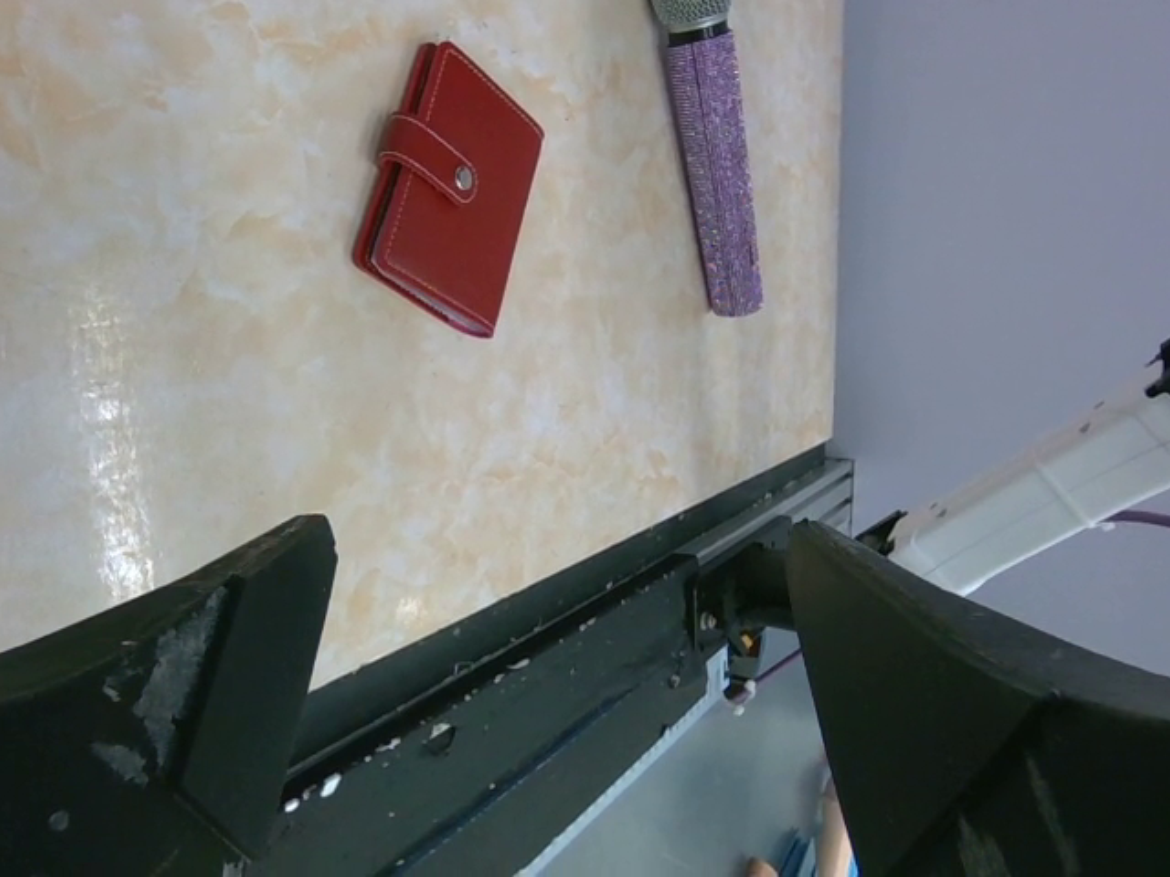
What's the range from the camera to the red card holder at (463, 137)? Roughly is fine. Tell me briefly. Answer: The red card holder at (463, 137) lies at roughly 33 centimeters from the camera.
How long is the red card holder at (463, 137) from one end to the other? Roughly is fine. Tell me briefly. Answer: The maximum extent of the red card holder at (463, 137) is roughly 11 centimeters.
